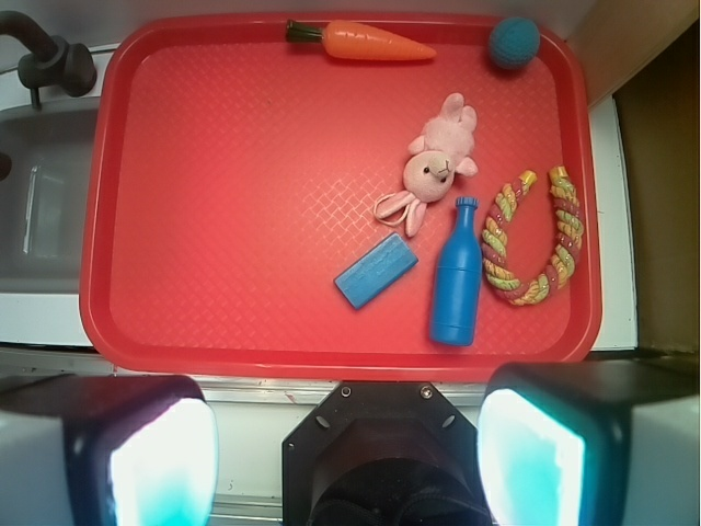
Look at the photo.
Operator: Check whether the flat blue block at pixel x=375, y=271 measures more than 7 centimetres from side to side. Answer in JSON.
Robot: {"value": false}
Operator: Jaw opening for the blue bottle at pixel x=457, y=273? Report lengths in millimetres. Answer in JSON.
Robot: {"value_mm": 32}
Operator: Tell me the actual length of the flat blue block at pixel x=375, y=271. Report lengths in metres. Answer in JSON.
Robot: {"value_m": 0.063}
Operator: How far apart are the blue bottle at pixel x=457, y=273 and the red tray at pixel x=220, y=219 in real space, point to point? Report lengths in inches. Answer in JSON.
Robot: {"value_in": 7.7}
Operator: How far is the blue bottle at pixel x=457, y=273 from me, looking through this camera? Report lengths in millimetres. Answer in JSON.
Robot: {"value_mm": 263}
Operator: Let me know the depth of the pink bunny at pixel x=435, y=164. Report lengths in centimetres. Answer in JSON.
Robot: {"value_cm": 27.1}
